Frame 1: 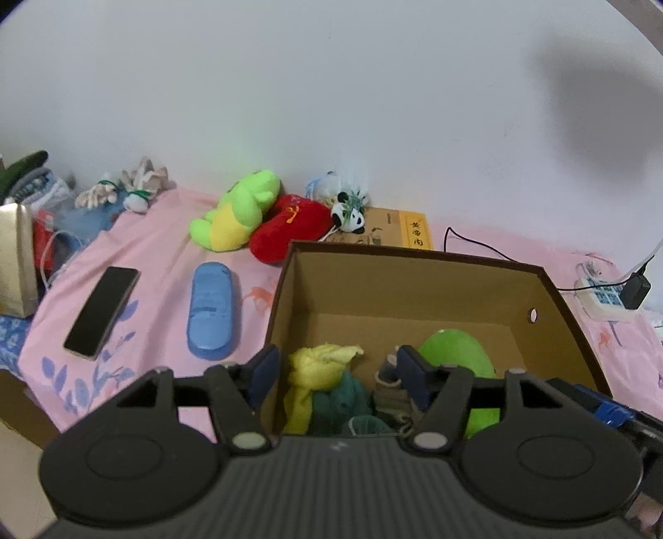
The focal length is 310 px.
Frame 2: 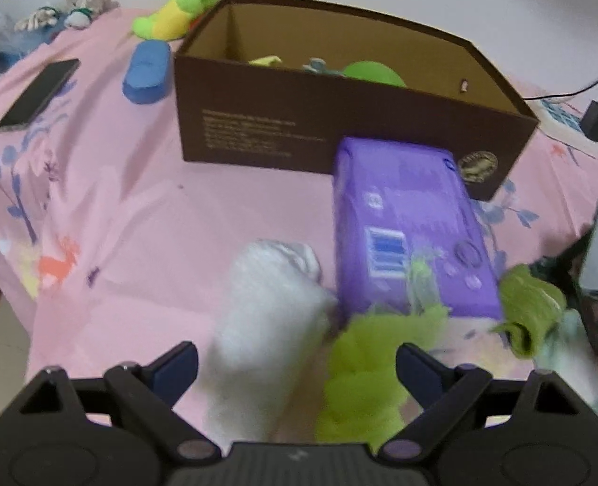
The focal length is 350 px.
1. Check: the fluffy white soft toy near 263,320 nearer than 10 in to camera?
Yep.
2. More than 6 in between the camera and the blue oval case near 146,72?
Yep.
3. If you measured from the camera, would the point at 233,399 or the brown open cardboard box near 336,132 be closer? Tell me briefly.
Closer: the point at 233,399
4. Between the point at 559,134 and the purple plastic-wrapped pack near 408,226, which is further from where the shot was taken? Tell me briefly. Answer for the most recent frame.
The point at 559,134 is further away.
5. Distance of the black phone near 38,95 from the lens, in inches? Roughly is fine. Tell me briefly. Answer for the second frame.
Somewhere near 15 in.
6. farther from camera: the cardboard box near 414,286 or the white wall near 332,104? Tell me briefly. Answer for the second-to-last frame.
The white wall, it's more distant.
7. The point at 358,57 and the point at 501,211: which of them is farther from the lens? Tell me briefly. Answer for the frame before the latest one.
The more distant is the point at 501,211.
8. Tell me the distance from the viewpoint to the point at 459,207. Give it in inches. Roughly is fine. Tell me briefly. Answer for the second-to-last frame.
Maybe 23 in.
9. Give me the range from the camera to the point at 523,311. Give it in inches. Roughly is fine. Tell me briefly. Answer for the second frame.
9 in.
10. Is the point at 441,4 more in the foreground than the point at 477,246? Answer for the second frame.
Nope.
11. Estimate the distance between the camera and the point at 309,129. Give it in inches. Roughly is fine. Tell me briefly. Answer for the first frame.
It's about 20 in away.
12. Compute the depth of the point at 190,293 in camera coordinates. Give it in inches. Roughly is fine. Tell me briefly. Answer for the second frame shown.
I'd say 9 in.
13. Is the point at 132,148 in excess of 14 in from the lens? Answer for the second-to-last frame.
Yep.
